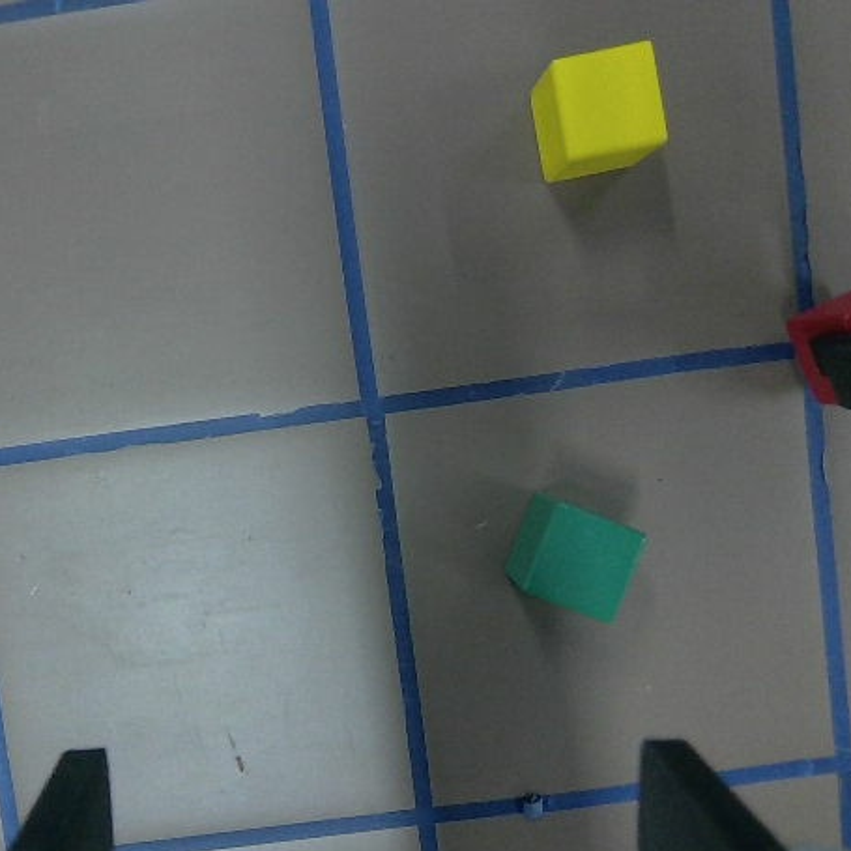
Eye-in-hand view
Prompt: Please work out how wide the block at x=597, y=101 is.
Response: 61 millimeters

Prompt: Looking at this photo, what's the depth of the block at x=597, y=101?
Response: 420 millimeters

